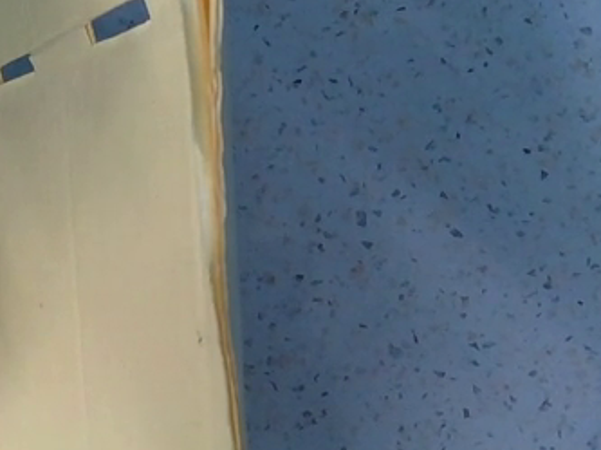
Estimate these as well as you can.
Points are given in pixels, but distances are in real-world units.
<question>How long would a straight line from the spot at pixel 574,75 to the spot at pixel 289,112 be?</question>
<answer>I'd say 8.6cm.</answer>
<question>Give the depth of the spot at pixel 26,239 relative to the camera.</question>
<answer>Maybe 18.3cm.</answer>
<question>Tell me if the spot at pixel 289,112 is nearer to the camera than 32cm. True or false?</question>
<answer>True.</answer>
